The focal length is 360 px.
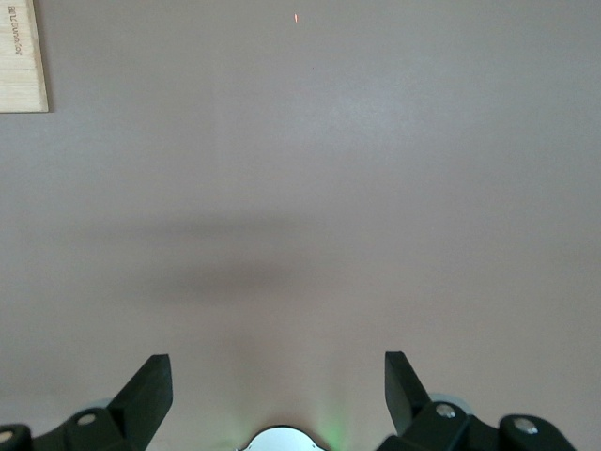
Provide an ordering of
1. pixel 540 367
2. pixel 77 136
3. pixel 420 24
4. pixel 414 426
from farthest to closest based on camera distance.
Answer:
pixel 540 367, pixel 77 136, pixel 420 24, pixel 414 426

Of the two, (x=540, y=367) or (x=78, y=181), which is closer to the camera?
(x=78, y=181)

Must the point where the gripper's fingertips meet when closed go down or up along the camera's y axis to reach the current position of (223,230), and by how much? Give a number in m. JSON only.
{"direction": "up", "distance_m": 0.053}

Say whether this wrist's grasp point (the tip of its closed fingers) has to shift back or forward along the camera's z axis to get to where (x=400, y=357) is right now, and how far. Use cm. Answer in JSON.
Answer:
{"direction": "back", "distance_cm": 2.5}

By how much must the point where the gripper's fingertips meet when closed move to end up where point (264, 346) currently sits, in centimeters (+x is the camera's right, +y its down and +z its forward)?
(-6.1, 16.3, 51.6)

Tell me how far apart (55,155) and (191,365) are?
0.447 metres

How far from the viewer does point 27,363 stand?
69.3 centimetres

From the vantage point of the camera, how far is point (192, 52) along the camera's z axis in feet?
1.910

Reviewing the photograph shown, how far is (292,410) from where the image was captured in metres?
0.705

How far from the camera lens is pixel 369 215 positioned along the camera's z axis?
0.629 meters

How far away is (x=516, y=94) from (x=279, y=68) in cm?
38.7

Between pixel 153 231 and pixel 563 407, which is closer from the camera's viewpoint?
pixel 153 231

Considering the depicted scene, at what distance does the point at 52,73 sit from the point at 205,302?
0.460 m

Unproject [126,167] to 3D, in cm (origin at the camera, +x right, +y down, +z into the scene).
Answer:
(-30.3, -10.2, 62.0)

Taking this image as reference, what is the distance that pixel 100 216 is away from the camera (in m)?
0.637

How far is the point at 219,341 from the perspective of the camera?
67.9 centimetres

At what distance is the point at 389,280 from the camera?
2.135 ft

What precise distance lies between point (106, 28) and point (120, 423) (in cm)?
65.4

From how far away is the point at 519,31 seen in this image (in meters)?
0.567

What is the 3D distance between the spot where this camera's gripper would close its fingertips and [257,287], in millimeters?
500

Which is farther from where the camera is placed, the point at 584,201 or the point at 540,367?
the point at 540,367

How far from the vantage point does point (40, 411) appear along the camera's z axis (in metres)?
0.713

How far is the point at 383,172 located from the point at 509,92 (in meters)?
0.238

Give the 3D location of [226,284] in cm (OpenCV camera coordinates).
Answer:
(-13.8, 10.3, 65.7)

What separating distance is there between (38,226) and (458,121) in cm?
75.1

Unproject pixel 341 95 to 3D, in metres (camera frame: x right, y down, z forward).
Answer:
(0.063, -0.214, 0.591)

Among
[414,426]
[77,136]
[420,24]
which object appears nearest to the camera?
[414,426]
